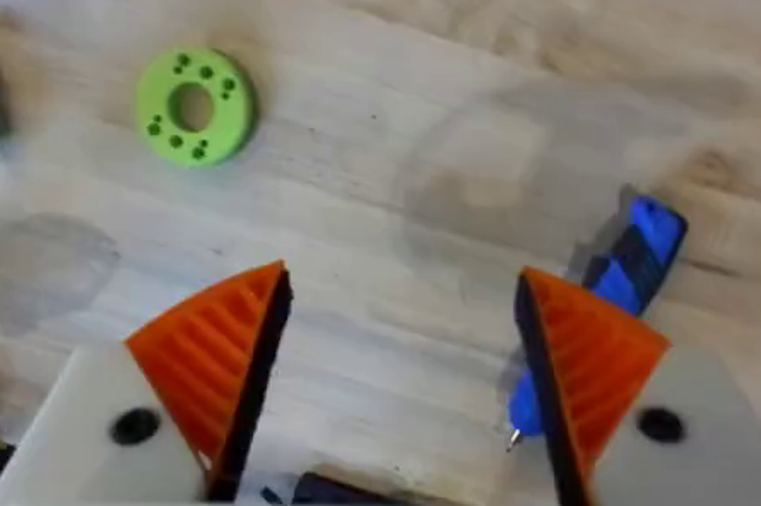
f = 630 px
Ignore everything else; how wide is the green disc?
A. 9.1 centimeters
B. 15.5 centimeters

A.

